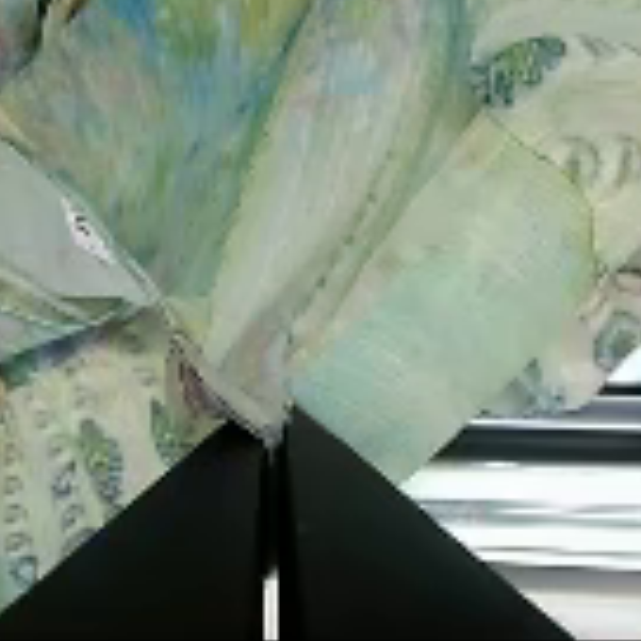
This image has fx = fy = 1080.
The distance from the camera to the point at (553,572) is 37.9 cm.
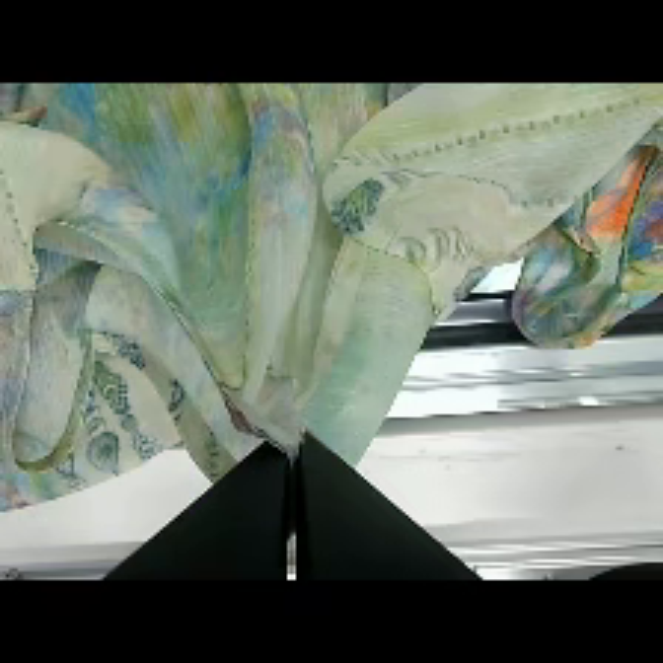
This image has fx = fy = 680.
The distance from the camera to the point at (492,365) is 34.5 cm.
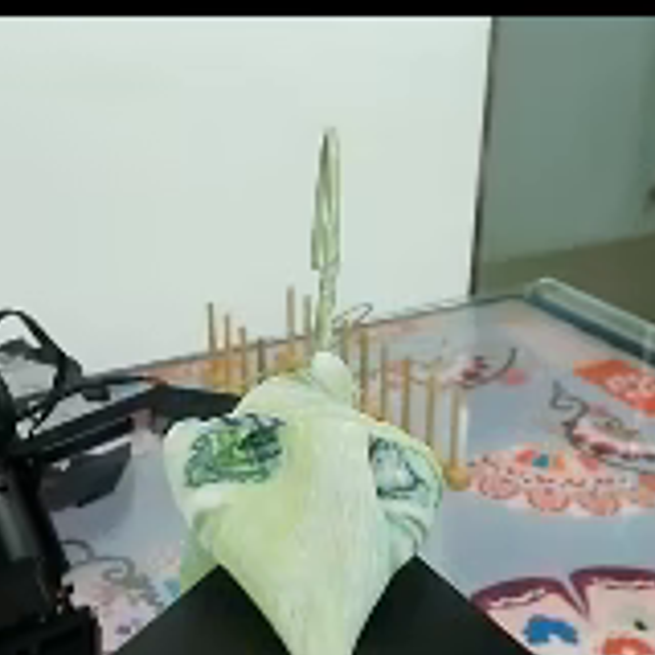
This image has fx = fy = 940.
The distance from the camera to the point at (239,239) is 128.1 cm.
